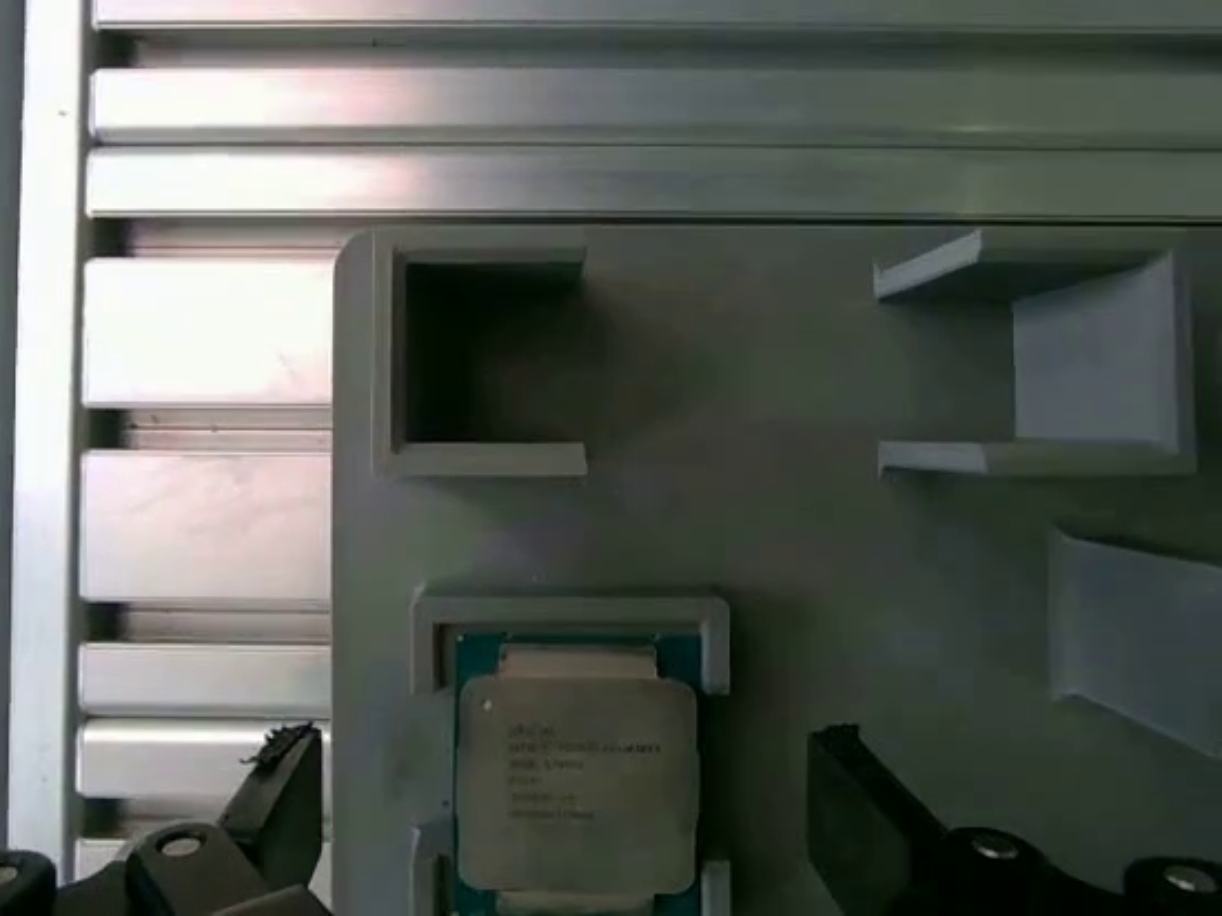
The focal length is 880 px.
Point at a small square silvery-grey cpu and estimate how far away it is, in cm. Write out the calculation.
Position in the image: (579, 766)
Endpoints: (457, 783), (696, 788)
Size in pixels = sqrt((696 - 457)^2 + (788 - 783)^2) = 239 px
Physical size ≈ 4.3 cm
Depth = focal length * physical size / size in pixels = 880 * 4.3 / 239 = 15.8 cm
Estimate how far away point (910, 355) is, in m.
0.174
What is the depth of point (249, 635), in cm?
18.1
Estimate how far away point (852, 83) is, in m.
0.182
